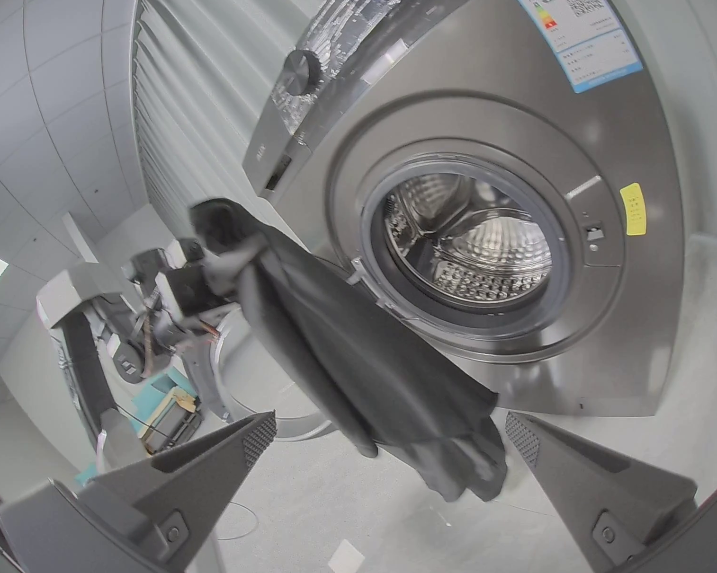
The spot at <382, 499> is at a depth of 22.2 inches.
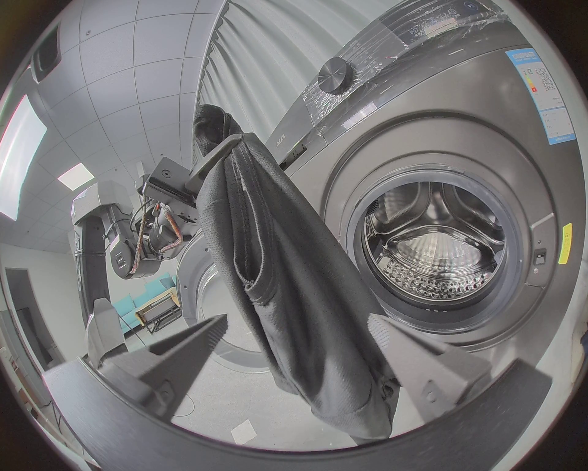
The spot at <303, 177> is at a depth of 13.3 inches.
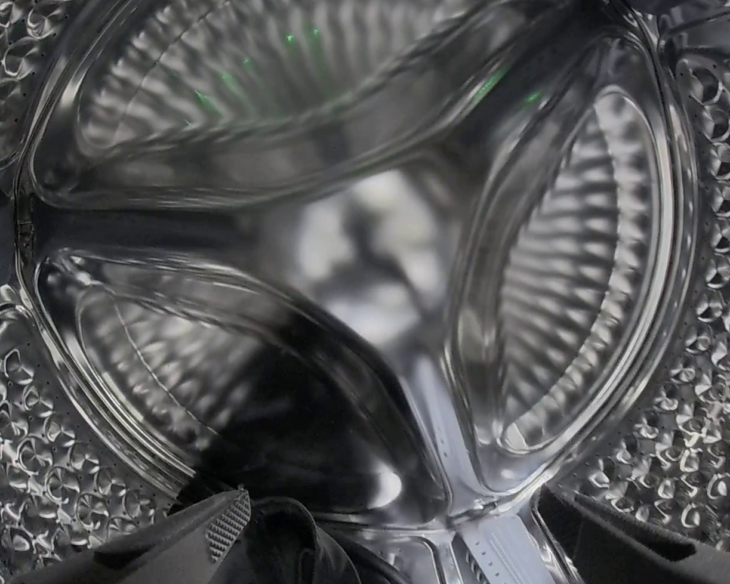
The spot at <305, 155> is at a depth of 5.9 inches.
